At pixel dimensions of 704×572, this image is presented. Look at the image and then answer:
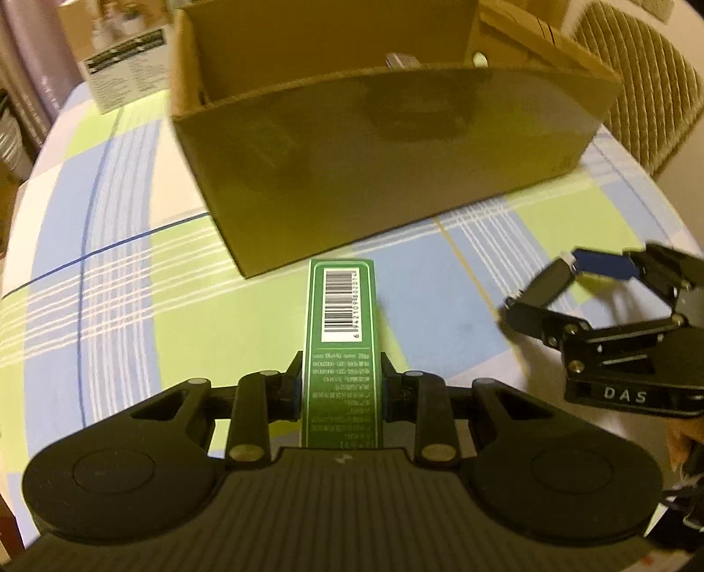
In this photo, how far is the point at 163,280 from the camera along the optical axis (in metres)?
0.208

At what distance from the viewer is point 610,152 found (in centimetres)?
30.8

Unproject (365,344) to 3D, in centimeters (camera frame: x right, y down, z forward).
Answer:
(0.9, 2.5, 12.4)

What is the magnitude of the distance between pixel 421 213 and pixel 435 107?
0.093 meters

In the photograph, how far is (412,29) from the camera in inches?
11.18

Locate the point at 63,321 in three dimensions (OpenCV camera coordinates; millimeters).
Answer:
(-221, 34, 188)

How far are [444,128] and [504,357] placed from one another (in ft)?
0.463

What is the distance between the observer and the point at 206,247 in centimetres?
22.2

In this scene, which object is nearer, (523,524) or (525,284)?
(523,524)

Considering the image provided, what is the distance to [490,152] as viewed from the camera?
7.35 inches

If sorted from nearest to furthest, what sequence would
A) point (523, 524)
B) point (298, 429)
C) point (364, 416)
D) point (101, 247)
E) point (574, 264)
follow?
point (523, 524), point (364, 416), point (298, 429), point (574, 264), point (101, 247)

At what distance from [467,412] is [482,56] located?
408mm

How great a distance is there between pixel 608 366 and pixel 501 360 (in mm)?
84

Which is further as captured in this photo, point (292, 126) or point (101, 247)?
point (101, 247)

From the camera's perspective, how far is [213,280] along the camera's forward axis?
0.687ft

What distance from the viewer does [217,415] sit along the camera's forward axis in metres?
0.094

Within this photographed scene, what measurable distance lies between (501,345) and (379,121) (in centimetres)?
15.2

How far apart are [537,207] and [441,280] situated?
130 millimetres

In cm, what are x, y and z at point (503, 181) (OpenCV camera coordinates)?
(12.8, -7.8, 23.1)

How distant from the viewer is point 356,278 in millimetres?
144

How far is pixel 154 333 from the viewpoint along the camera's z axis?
0.622ft

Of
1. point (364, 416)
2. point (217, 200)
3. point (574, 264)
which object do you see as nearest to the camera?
point (364, 416)

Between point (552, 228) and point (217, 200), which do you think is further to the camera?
point (552, 228)
